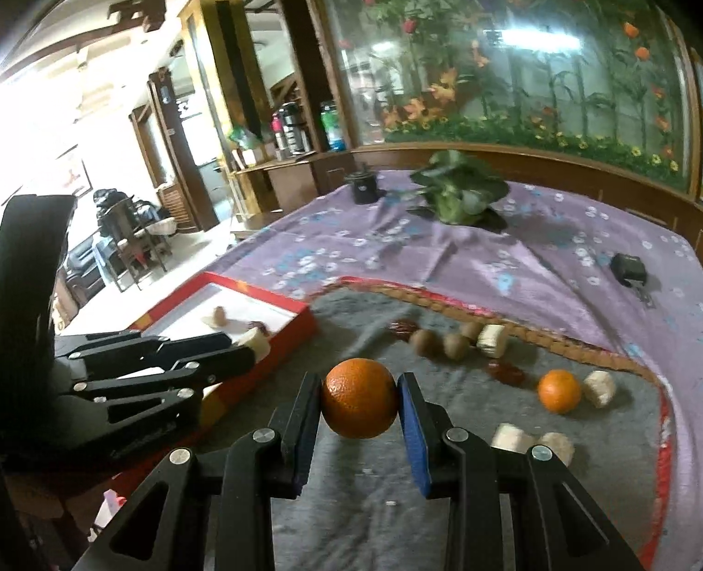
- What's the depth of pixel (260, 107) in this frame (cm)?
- 188.1 cm
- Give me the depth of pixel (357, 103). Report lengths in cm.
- 134.4 cm
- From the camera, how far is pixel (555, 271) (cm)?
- 28.8 cm
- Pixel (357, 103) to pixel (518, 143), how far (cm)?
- 86.8 cm
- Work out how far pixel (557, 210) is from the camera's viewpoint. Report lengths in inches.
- 16.5 in
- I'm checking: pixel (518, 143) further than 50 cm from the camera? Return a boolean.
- true
